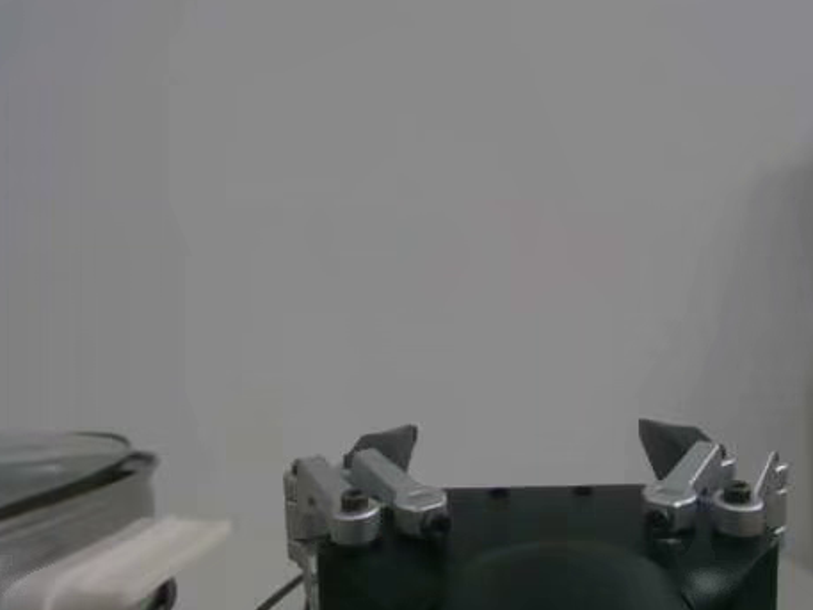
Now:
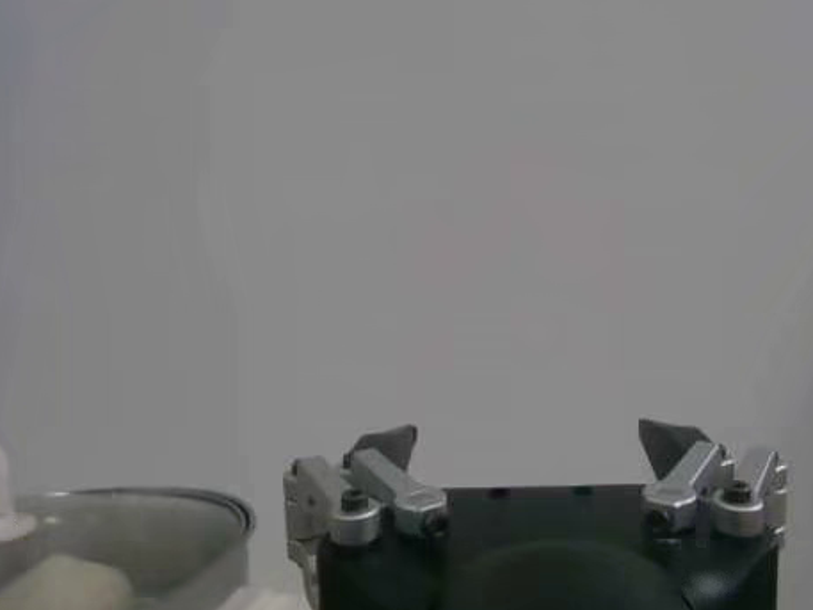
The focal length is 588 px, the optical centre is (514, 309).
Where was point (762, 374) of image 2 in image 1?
[664, 321]
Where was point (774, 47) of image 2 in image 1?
[657, 16]
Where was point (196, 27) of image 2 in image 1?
out of view
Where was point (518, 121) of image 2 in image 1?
[419, 89]
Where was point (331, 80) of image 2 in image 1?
[227, 51]
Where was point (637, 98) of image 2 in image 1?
[533, 65]
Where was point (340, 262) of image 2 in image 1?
[246, 233]
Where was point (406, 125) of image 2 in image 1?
[307, 95]
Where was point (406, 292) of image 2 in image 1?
[316, 260]
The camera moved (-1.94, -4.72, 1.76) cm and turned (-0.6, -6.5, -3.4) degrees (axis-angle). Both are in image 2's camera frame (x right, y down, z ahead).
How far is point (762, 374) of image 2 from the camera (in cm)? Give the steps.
In image 1: (664, 321)
Lens distortion: small
With the camera's turn undone = (664, 321) rotated by (0.6, 6.5, 3.4) degrees = (737, 326)
Parallax in y = 326 - 374 = -48 px
Pixels from centre = 326 - 309 = 17 px
Depth = (focal length * move down - pixels from centre * move ahead) / parallax = (588 * (-4.72) - 17 * 1.76) / (-48) = (-2775.36 - 29.92) / (-48) = -2805.28 / (-48) = 58.4 cm
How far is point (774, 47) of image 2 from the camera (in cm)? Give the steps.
In image 1: (657, 16)
Lens distortion: small
With the camera's turn undone = (657, 16) rotated by (0.6, 6.5, 3.4) degrees = (749, 9)
Parallax in y = 9 - 47 = -38 px
Pixels from centre = 9 - 309 = -300 px
Depth = (focal length * move down - pixels from centre * move ahead) / parallax = (588 * (-4.72) - (-300) * 1.76) / (-38) = (-2775.36 - (-528)) / (-38) = -2247.36 / (-38) = 59.1 cm
